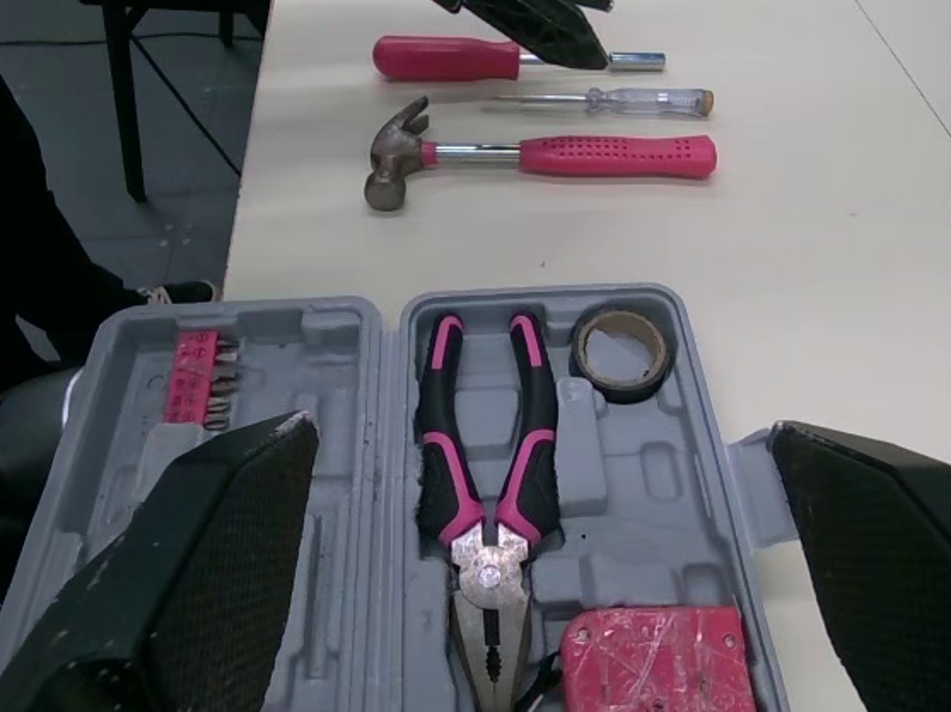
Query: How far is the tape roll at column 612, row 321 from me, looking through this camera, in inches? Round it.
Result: 11in from the camera.
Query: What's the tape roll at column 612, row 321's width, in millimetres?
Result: Approximately 43mm.
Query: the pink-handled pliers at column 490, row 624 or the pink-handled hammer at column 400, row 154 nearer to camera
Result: That would be the pink-handled pliers.
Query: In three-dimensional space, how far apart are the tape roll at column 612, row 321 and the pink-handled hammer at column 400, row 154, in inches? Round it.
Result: Straight line: 6in.
